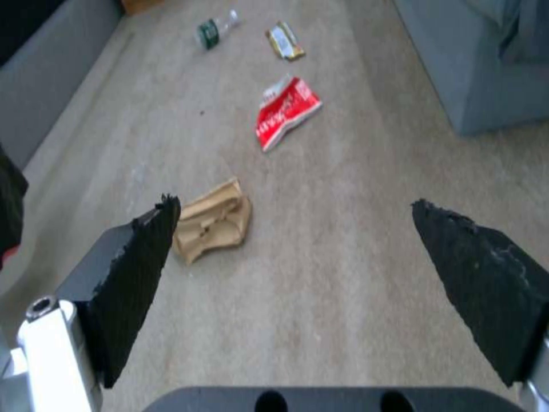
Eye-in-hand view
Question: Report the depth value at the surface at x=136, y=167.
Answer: It's about 753 millimeters away.

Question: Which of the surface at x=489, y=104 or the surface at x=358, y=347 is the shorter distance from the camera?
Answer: The surface at x=358, y=347.

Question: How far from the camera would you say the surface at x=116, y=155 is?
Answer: The depth is 813 millimeters.

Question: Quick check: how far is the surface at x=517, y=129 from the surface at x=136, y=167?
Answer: That's roughly 842 millimeters.

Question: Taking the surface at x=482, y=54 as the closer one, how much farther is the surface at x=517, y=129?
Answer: 79 millimeters farther.

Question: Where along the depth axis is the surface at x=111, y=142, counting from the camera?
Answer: Roughly 860 millimeters.

